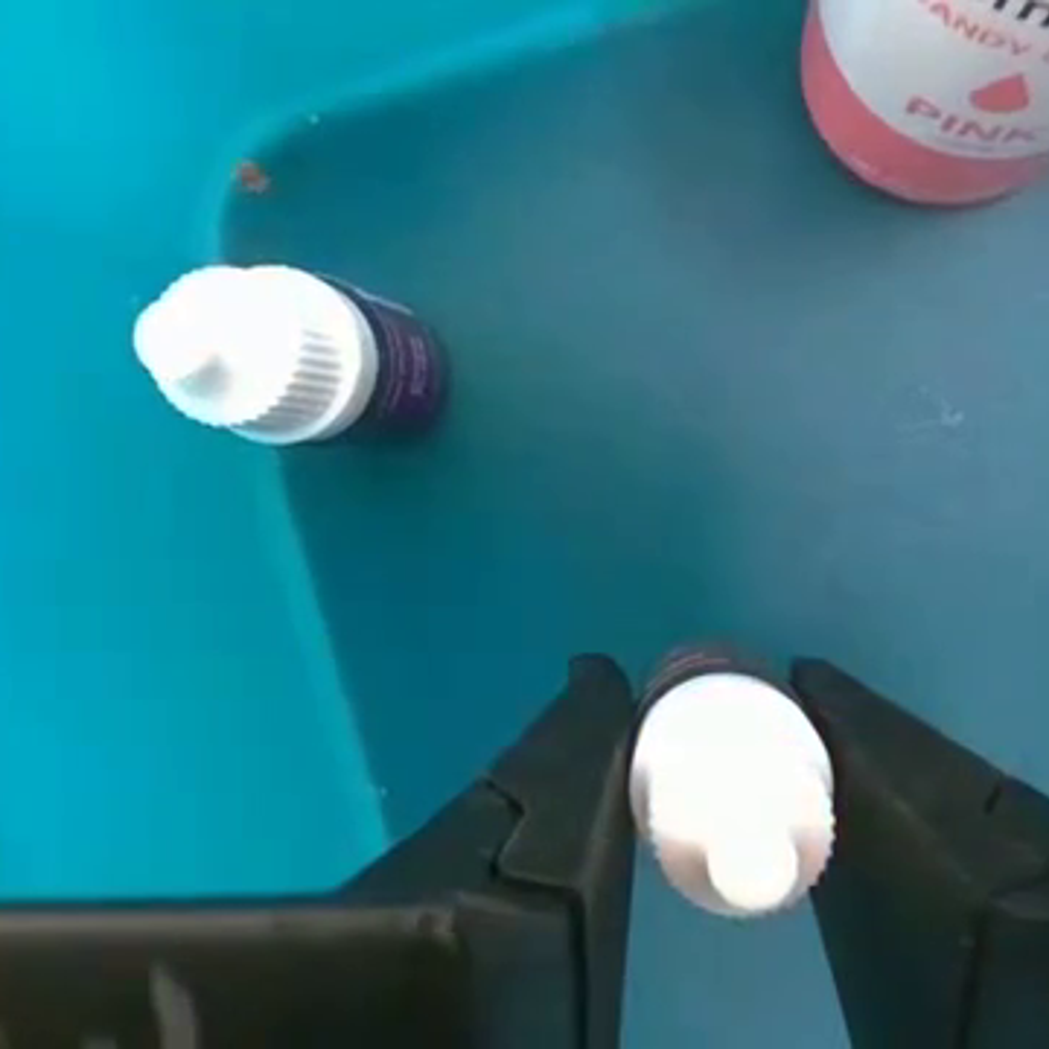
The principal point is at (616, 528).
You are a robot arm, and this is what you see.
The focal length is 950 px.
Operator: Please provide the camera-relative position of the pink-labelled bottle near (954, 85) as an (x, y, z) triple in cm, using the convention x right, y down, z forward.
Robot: 3.0, -3.9, 8.3
